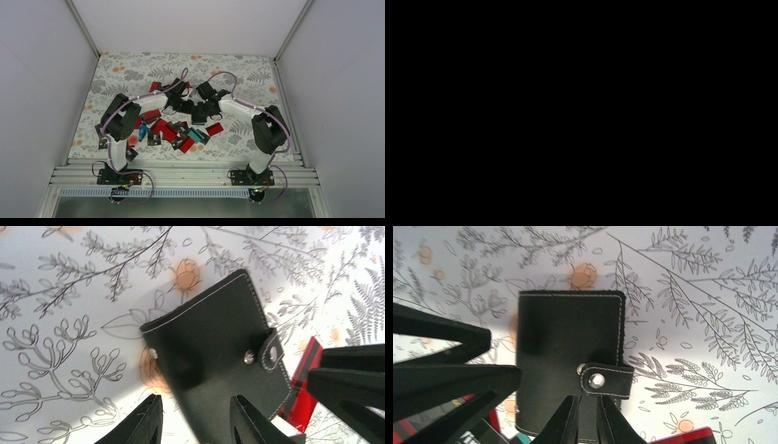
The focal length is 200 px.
- What's the z-distance of the holder at 565,330 from the camera? (Unit: mm) Leave out the unit.
= 129
- vertical offset of the holder at 565,330 from the tool axis in the gripper's frame? (Unit: mm)
= up by 20
- Would you say the holder at 565,330 is left or right of the gripper?
= left
